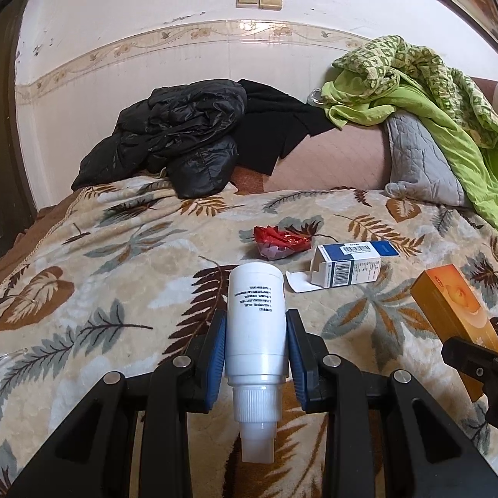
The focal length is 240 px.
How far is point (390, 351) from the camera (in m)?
0.191
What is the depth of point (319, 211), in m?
0.445
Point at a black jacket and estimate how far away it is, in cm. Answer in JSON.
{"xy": [178, 130], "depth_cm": 48.9}
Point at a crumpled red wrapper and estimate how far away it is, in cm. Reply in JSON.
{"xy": [281, 241], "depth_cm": 30.7}
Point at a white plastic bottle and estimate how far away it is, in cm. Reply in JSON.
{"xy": [256, 314], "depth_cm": 10.3}
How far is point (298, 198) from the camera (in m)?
0.514
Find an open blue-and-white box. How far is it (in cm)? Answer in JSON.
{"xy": [352, 264], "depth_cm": 26.2}
